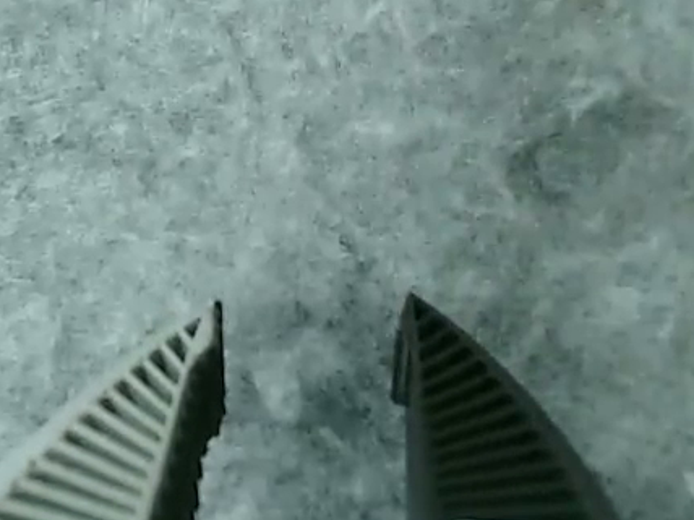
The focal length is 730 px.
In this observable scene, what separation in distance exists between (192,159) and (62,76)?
3.4 centimetres

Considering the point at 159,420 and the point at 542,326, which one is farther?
the point at 542,326

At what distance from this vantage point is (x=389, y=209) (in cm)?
14.9

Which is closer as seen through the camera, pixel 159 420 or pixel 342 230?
pixel 159 420

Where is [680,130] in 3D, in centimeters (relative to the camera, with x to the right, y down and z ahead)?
(6.9, -2.7, 15.5)

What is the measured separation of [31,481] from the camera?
8.5 centimetres

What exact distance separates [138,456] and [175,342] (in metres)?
0.026

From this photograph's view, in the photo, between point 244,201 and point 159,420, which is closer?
point 159,420

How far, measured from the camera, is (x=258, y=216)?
14.8 centimetres

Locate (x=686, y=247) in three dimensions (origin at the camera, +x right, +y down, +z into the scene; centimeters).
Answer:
(6.8, -0.3, 15.1)

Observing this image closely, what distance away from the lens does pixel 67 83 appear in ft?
0.496

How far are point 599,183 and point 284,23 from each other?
0.242 ft

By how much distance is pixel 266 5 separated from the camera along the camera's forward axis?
0.156 metres

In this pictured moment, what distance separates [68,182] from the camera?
14.7cm

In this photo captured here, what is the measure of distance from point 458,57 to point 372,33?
0.062 feet

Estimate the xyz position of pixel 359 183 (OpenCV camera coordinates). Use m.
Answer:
(0.002, -0.016, 0.150)

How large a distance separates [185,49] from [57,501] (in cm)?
10.1

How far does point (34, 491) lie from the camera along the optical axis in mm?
84

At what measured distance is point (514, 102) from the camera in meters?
0.155

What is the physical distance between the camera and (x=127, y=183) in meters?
0.148

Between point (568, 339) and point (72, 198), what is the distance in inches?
4.06
